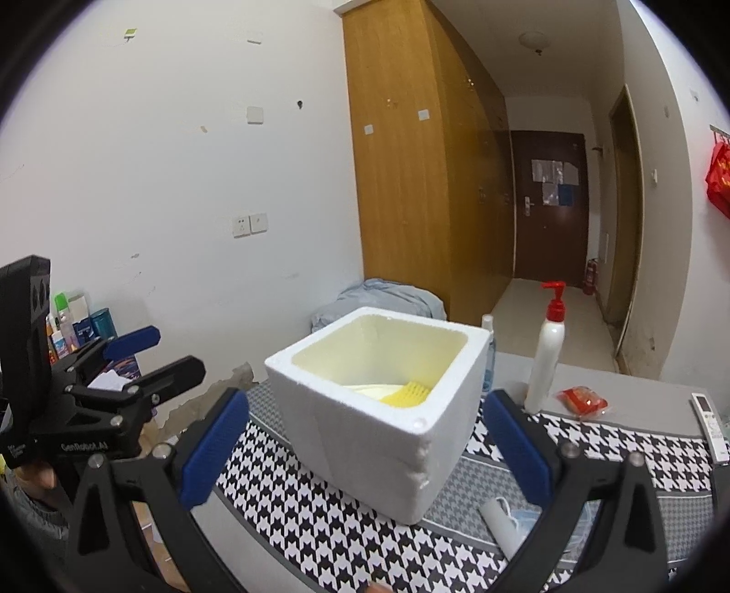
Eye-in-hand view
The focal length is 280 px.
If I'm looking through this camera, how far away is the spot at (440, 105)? approx. 44.2in
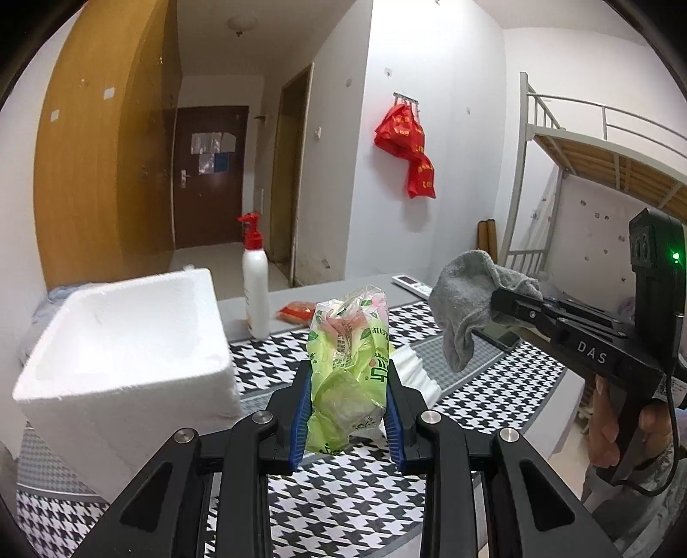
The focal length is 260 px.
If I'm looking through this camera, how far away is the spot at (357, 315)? approx. 5.0in
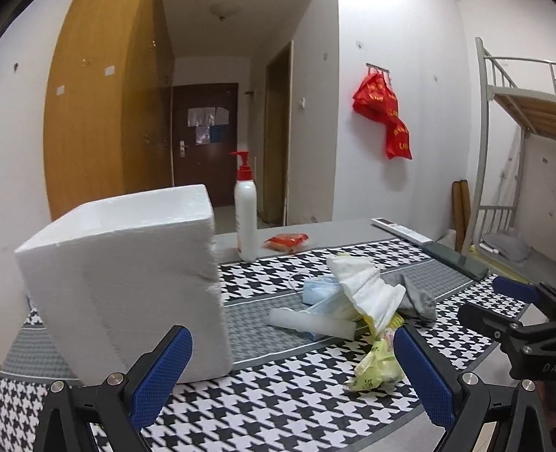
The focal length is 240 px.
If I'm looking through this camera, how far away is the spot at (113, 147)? approx. 43.7in
